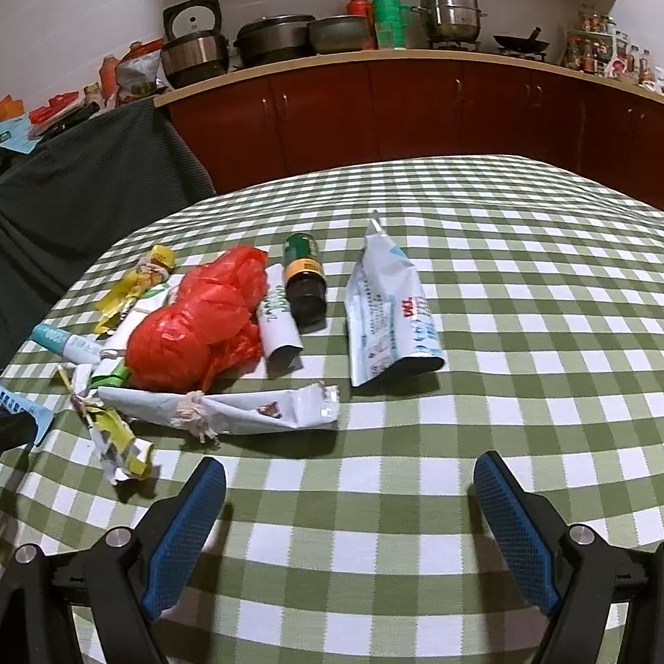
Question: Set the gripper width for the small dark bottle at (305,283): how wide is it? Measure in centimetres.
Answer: Approx. 2.1 cm.

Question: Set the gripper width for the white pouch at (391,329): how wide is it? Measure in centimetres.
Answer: Approx. 3.8 cm.

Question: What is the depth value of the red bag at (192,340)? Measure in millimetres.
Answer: Approx. 145 mm.

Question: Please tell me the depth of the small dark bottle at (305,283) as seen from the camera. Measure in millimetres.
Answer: Approx. 185 mm.

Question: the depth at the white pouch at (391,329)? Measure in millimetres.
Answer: Approx. 156 mm.

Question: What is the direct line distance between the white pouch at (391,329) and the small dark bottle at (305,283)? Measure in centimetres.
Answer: Approx. 5.6 cm.

